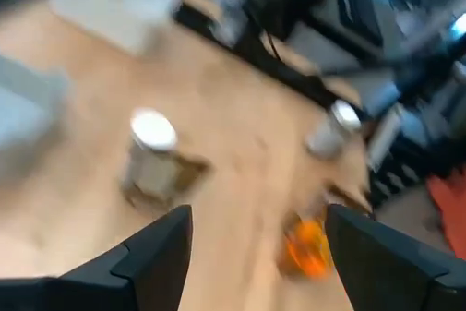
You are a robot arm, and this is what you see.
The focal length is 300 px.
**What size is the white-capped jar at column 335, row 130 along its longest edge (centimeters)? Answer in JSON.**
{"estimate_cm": 11.1}

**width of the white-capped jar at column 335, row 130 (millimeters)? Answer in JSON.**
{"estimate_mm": 59}

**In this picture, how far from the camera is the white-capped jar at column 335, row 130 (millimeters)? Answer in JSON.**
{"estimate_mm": 550}

